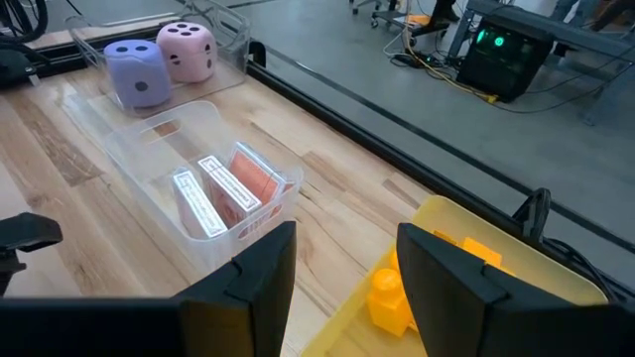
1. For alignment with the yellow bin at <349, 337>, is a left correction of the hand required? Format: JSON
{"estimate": false}
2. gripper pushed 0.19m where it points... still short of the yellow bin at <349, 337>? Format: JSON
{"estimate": false}
